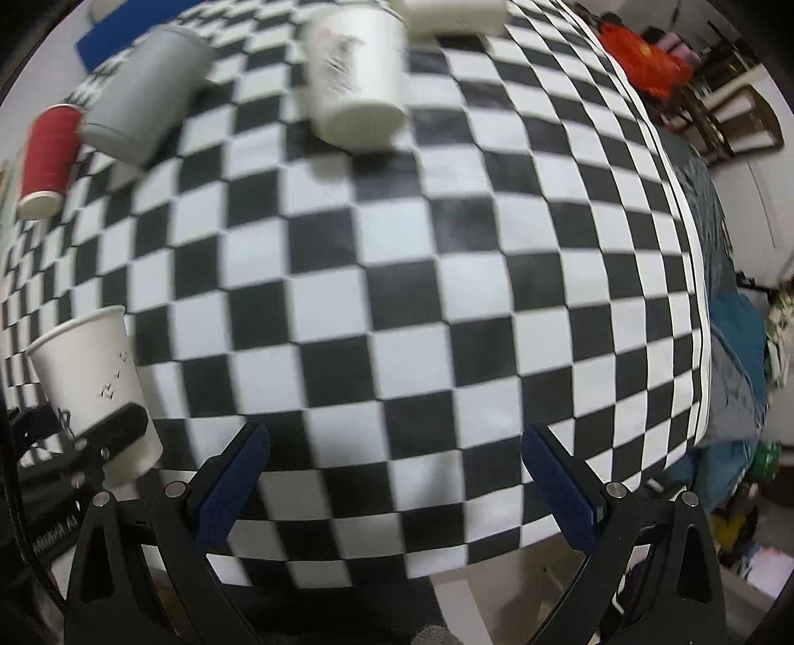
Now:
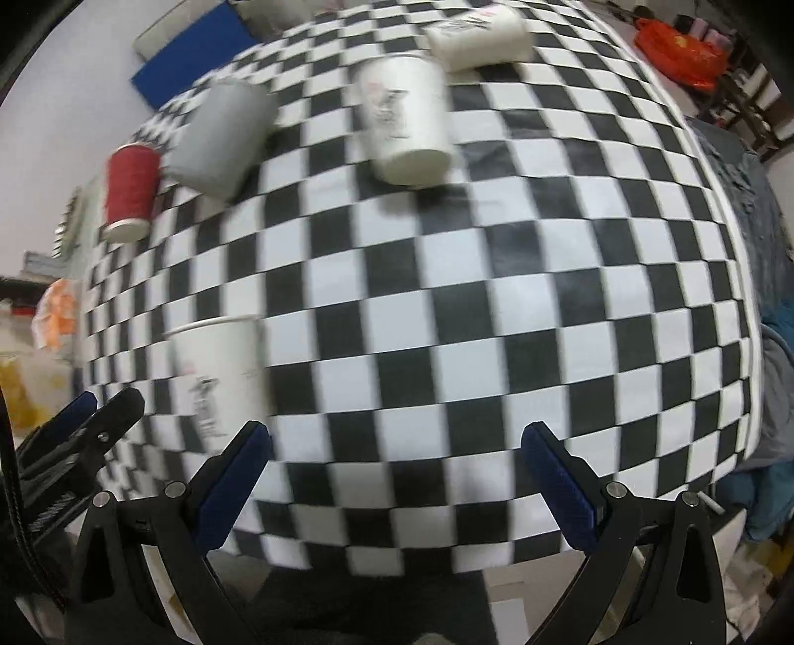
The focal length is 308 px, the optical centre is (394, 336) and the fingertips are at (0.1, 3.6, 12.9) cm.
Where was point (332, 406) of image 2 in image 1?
[252, 406]
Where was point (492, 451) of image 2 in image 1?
[439, 451]
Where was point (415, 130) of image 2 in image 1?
[366, 84]
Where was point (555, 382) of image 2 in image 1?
[510, 374]
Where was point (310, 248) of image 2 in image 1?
[229, 218]
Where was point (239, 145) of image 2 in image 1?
[161, 100]
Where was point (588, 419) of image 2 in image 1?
[543, 413]
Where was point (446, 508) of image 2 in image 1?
[393, 515]
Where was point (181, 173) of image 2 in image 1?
[94, 130]
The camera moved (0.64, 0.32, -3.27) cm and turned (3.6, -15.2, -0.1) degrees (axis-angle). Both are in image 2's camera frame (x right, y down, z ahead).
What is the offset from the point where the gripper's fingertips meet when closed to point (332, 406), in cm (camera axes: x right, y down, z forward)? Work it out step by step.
In image 1: (252, 406)
Lens distortion: too large to triangulate
Depth: about 21.6 cm
Right of the camera: about -4.5 cm
Down from the camera: about 5.1 cm
Offset = (right, down, depth) - fingertips = (-4.5, 5.1, 21.6) - (0.1, 3.6, 12.9) = (-4.6, 1.5, 8.7) cm
Would closing now pinch that exact spot? no
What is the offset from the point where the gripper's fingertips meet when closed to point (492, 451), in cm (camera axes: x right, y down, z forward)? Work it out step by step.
In image 1: (439, 451)
Lens distortion: too large to triangulate
Depth: about 19.3 cm
Right of the camera: about 6.7 cm
Down from the camera: about 7.8 cm
Offset = (right, down, depth) - fingertips = (6.7, 7.8, 19.3) - (0.1, 3.6, 12.9) = (6.6, 4.2, 6.4) cm
Would closing now pinch that exact spot? no
